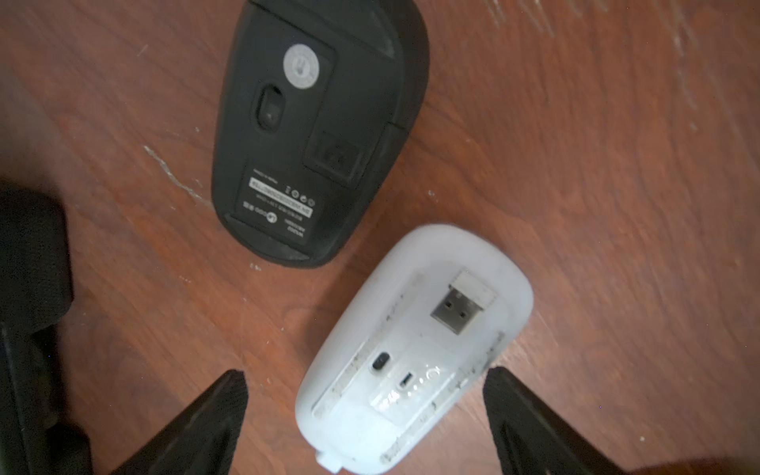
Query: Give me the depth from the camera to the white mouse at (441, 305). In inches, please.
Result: 3.9 inches
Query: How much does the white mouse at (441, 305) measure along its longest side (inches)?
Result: 4.5 inches
